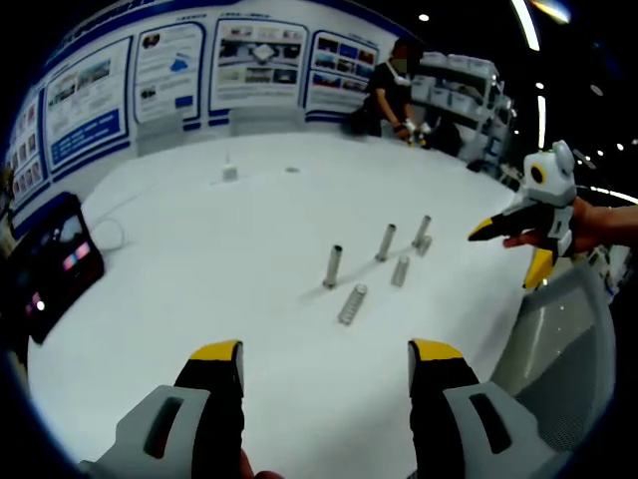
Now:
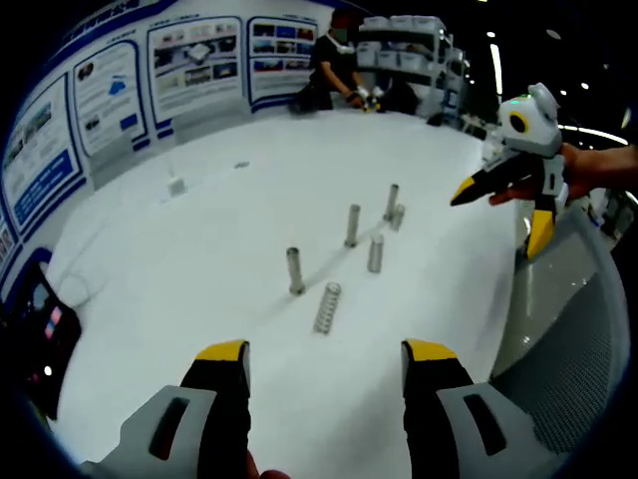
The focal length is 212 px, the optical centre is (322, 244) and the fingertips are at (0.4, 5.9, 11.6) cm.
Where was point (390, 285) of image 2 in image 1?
[408, 299]
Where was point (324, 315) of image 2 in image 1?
[349, 309]
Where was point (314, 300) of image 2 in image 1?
[342, 296]
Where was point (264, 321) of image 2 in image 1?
[295, 305]
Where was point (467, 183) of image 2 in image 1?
[485, 222]
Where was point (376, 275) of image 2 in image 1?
[398, 289]
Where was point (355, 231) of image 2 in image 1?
[387, 248]
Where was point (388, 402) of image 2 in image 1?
[396, 402]
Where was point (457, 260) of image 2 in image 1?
[468, 292]
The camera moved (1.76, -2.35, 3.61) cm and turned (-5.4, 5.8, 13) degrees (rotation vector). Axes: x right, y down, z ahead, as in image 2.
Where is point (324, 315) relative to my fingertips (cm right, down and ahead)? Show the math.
Match in image 1: (349, 309)
Lens distortion: small
With the camera's turn undone = (349, 309) rotated by (5.4, -5.8, -13) degrees = (338, 282)
Parallax in y = 282 - 315 = -33 px
Pixels from centre = 282 - 244 = 38 px
Depth = (focal length × move down - pixels from centre × move ahead) / parallax = (212 × (-2.35) - 38 × 3.61) / (-33) = (-498.2 - 137.18) / (-33) = -635.38 / (-33) = 19.3 cm
Right of the camera ≈ 0.2 cm
Down from the camera ≈ 6.7 cm
Offset = (right, down, depth) - fingertips = (0.2, 6.7, 19.3) - (0.4, 5.9, 11.6) = (-0.2, 0.8, 7.7) cm
Would closing now pinch that exact spot? no
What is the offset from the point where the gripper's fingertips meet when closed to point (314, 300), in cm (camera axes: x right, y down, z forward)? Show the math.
Match in image 1: (342, 296)
Lens distortion: small
With the camera's turn undone = (342, 296) rotated by (5.4, -5.8, -13) degrees = (329, 272)
Parallax in y = 272 - 300 = -28 px
Pixels from centre = 272 - 244 = 28 px
Depth = (focal length × move down - pixels from centre × move ahead) / parallax = (212 × (-2.35) - 28 × 3.61) / (-28) = (-498.2 - 101.08) / (-28) = -599.28 / (-28) = 21.4 cm
Right of the camera = (x - centre x) × depth / focal length = (314 - 322) × 21.4 / 212 = -0.8 cm
Down from the camera = (y - centre y) × depth / focal length = (300 - 244) × 21.4 / 212 = 5.7 cm
Offset = (right, down, depth) - fingertips = (-0.8, 5.7, 21.4) - (0.4, 5.9, 11.6) = (-1.2, -0.2, 9.8) cm
Would closing now pinch that exact spot? no
